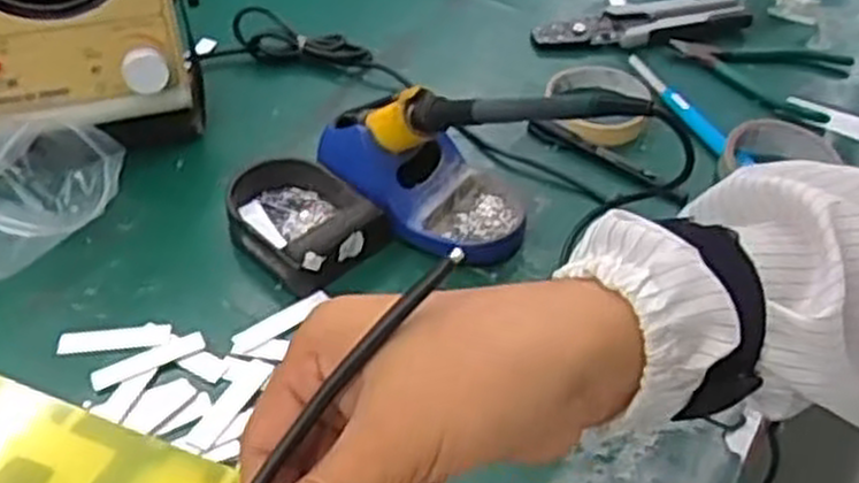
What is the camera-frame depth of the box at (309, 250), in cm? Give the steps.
Edges: (244, 170), (354, 267)
Actual span across the line of sight ≈ 9.9 cm
Apparent span = sqrt((354 - 244)^2 + (267 - 170)^2) = 147 px
Focal length ≈ 920 px
Distance = focal length * actual span / apparent span = 920 * 9.9 / 147 = 62.0 cm
